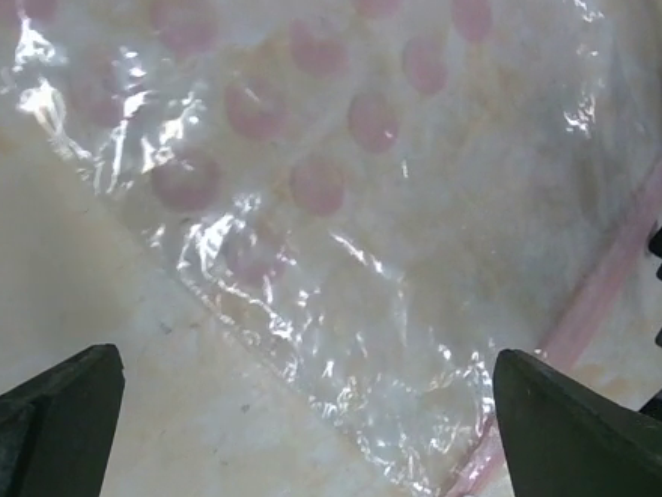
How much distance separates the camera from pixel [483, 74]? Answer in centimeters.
32.1 cm, roughly.
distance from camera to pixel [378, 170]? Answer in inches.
It's roughly 11.3 in from the lens.
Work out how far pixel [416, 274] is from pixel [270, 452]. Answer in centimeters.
Straight line: 10.3 cm.
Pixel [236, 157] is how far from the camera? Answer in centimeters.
25.2 cm.
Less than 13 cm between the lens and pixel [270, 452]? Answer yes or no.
No
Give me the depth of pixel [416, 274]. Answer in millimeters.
The camera is 298 mm from pixel [416, 274].
